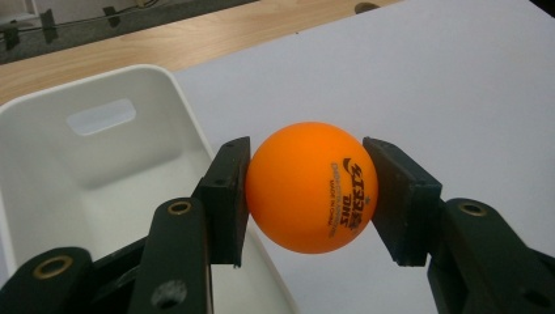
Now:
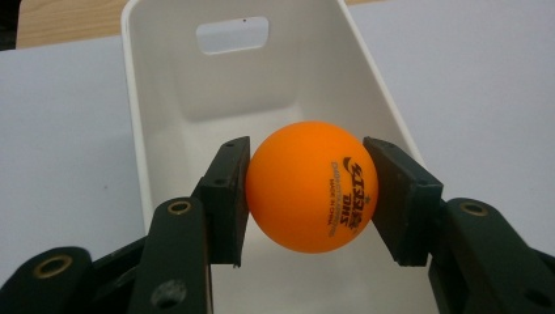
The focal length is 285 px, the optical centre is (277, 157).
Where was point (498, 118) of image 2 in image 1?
[356, 129]
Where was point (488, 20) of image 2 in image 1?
[342, 48]
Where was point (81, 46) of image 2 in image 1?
out of view
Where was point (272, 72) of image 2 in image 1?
[152, 134]
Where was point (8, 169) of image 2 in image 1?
out of view
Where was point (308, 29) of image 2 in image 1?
[166, 100]
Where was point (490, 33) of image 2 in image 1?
[344, 59]
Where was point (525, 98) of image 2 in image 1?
[375, 109]
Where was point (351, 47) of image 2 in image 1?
[189, 118]
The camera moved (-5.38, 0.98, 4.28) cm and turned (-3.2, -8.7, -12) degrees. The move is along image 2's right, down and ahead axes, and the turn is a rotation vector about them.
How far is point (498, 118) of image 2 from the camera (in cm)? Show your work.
Same point in image 1: (356, 129)
Lens distortion: small
Without the rotation = (356, 129) rotated by (3.2, 8.7, 12) degrees = (412, 134)
Disparity in x = 412 - 498 = -86 px
Pixels from centre = 412 - 277 = 135 px
Depth = (focal length · move right - pixels from centre · move ahead) / disparity = (285 · (-5.38) - 135 · 4.28) / (-86) = (-1533.3 - 577.8) / (-86) = -2111.1 / (-86) = 24.5 cm
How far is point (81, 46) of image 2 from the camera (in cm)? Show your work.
Same point in image 1: out of view, so can't triangulate
Depth by eye ≈ 23.9 cm
